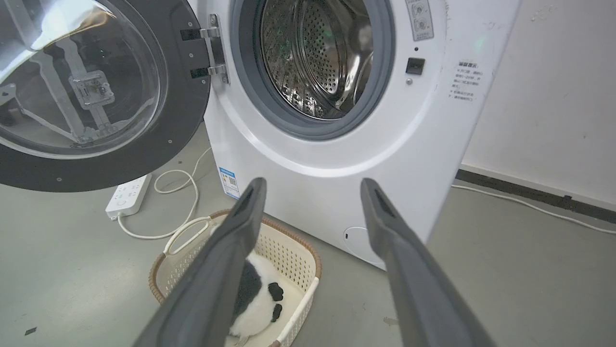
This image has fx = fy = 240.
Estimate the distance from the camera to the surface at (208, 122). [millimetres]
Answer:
639 mm
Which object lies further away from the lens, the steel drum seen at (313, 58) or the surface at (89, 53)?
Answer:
the steel drum seen at (313, 58)
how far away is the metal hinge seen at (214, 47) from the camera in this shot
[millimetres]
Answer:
505 mm
